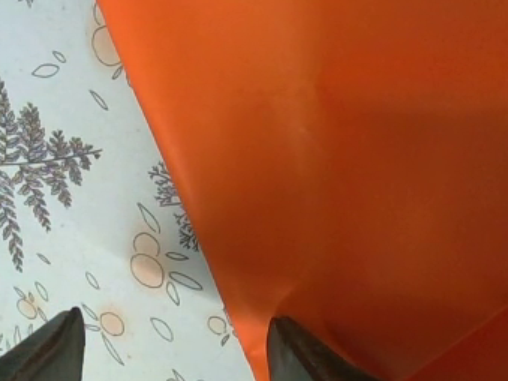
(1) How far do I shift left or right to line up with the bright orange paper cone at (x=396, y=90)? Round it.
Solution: 4 centimetres right, approximately.
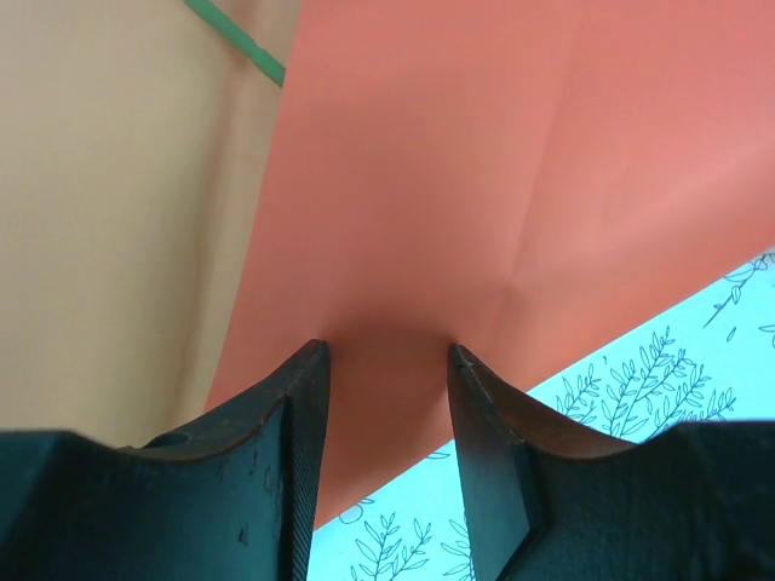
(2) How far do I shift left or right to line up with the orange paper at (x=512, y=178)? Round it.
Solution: 4 centimetres right, approximately.
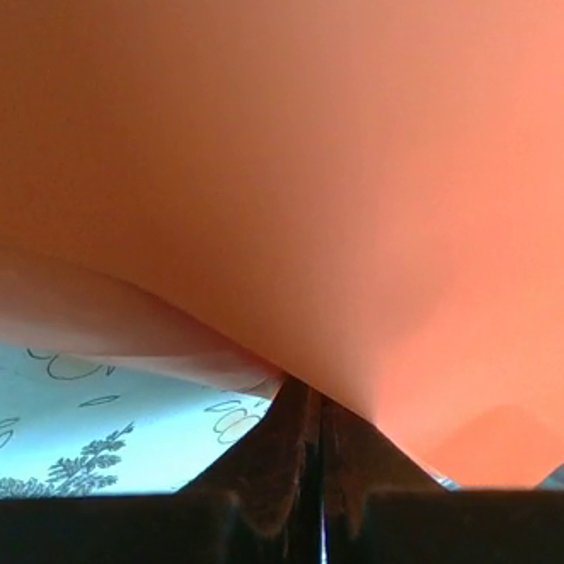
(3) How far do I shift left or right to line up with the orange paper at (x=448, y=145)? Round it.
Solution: 2 centimetres right, approximately.
